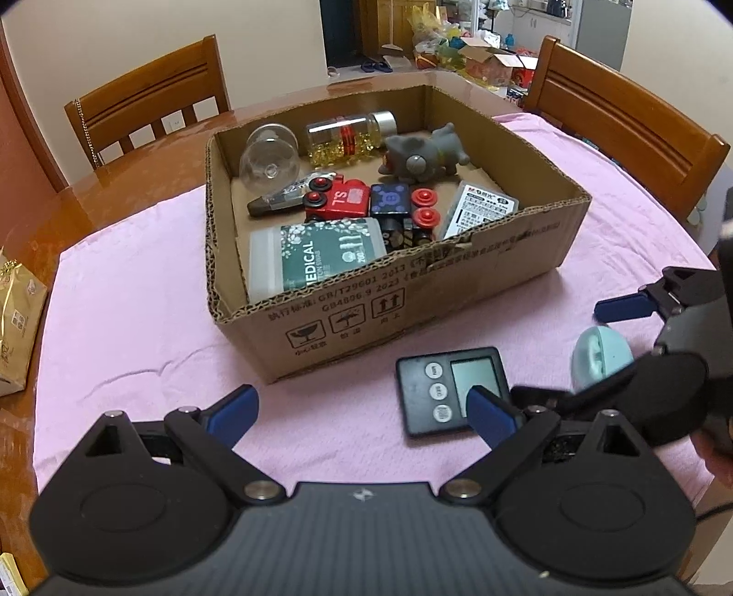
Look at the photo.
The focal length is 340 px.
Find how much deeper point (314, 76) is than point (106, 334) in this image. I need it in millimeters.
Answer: Point (314, 76) is farther by 1517 mm.
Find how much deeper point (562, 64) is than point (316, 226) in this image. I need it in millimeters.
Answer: Point (562, 64) is farther by 209 mm.
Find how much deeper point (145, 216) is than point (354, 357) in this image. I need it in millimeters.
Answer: Point (145, 216) is farther by 109 mm.
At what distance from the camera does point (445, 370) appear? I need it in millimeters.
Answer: Around 203 mm.
